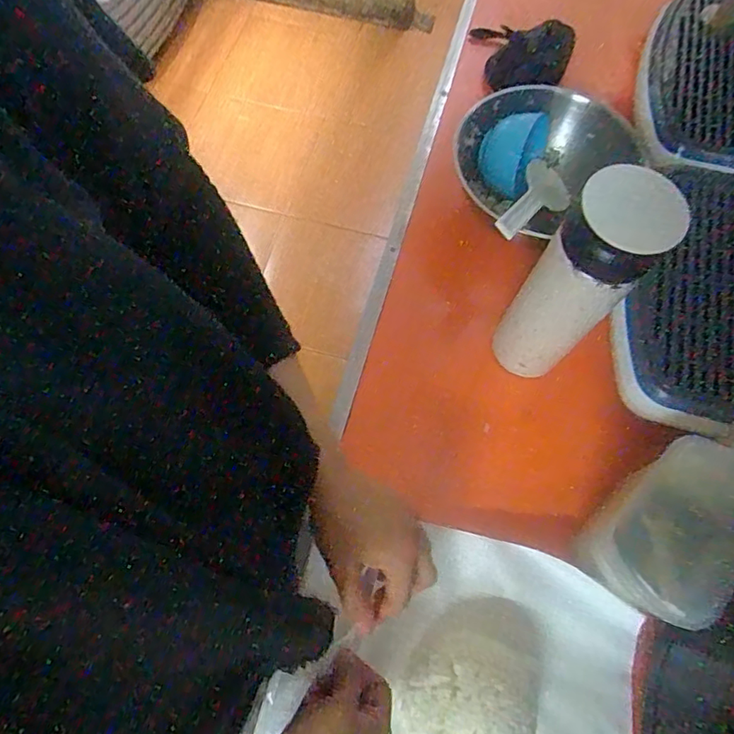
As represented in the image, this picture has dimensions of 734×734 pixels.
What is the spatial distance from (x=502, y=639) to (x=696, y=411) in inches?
9.51

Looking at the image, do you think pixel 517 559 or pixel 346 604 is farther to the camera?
pixel 517 559

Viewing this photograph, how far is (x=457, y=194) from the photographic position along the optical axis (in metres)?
0.71

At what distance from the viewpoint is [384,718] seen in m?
0.36

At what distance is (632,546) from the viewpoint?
16.27 inches

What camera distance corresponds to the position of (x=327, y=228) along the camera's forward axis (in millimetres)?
1584

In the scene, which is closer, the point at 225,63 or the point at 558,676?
the point at 558,676

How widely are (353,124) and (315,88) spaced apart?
0.18 m

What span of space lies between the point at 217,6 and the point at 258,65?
222 millimetres

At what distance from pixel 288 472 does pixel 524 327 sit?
0.24 m

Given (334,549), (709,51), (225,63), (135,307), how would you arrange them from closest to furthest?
(135,307) → (334,549) → (709,51) → (225,63)

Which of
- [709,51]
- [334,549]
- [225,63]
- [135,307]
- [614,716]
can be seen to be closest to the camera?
[135,307]

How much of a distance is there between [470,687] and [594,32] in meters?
1.00

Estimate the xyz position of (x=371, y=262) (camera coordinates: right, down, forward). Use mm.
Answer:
(13, -291, 1523)

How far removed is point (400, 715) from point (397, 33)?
2028 millimetres

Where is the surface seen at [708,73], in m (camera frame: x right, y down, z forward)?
(0.379, -0.326, 0.606)

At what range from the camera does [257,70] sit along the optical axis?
5.968 ft

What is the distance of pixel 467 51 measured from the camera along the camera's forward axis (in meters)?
0.71

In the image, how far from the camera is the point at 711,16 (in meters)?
0.61

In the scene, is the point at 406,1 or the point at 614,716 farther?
the point at 406,1

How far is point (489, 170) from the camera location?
1.954 feet

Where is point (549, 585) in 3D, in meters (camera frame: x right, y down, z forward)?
(0.146, 0.175, 0.436)

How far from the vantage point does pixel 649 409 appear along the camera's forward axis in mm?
466
